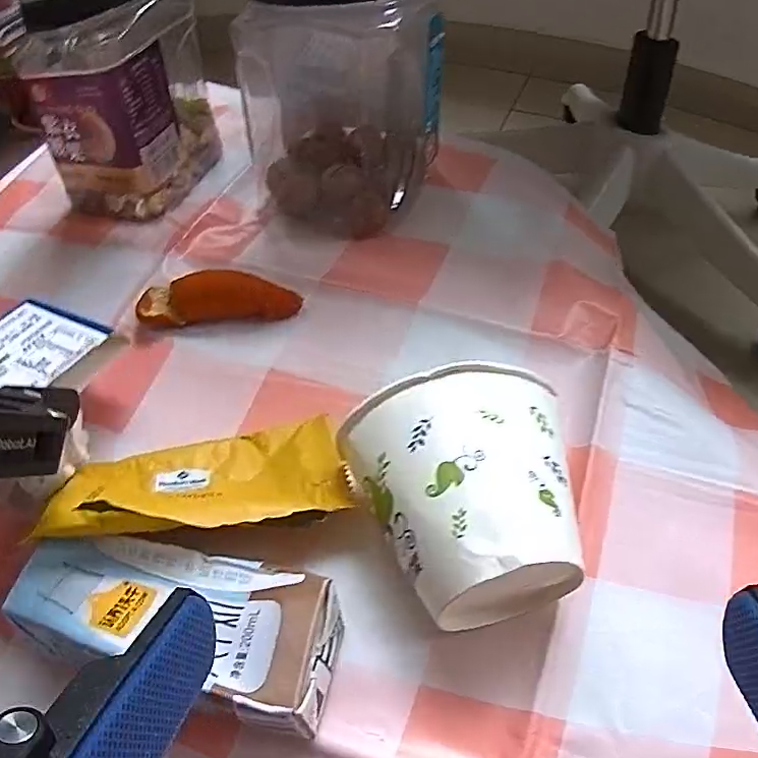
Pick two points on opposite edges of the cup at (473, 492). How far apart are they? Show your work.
Real size: about 6.7 cm
Endpoints: (380, 524), (566, 462)
Apparent size = sqrt((566 - 380)^2 + (524 - 462)^2) = 196 px
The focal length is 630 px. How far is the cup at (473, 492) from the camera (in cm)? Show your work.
Depth = focal length * real size / apparent size = 630 * 6.7 / 196 = 21.5 cm
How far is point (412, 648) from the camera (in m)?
0.216
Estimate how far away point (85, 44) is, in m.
0.246
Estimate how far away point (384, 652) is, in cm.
21.5
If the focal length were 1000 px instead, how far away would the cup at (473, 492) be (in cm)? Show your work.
Depth = focal length * real size / apparent size = 1000 * 6.7 / 196 = 34.2 cm
